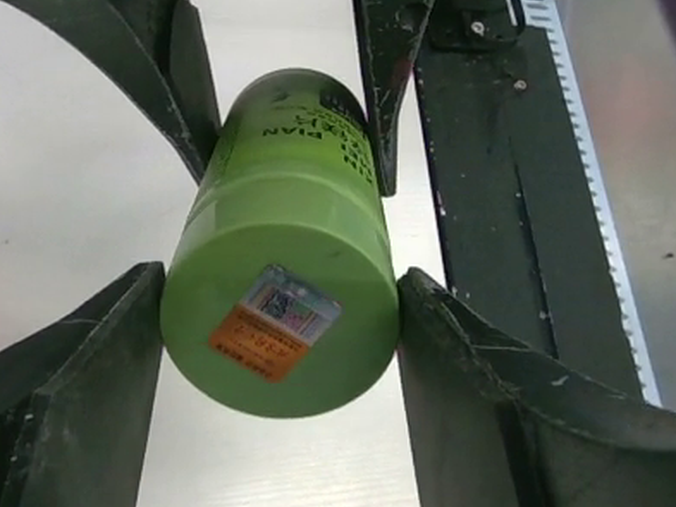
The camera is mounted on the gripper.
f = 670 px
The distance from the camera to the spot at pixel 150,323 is 0.131 metres.
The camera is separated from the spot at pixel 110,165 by 0.403 metres.
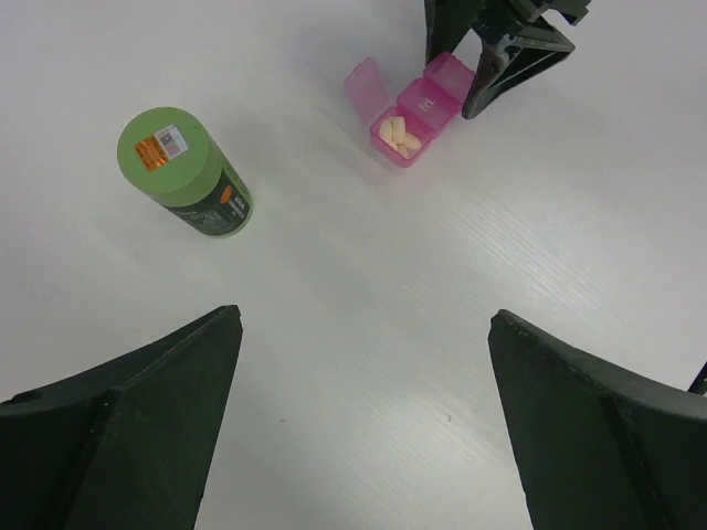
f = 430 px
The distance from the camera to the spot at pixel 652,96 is 0.355 metres.
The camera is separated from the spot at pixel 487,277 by 0.327 metres.
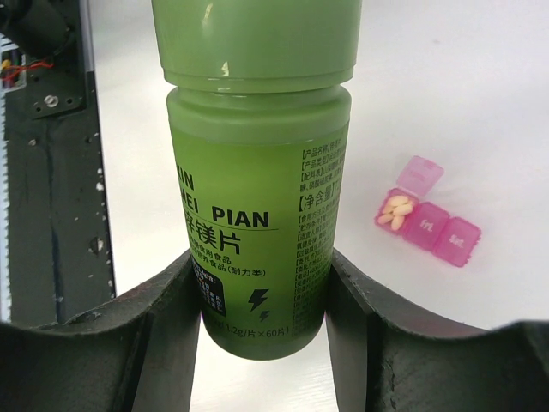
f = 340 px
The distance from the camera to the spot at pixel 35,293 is 0.357 metres.
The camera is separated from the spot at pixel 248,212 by 0.082 metres.
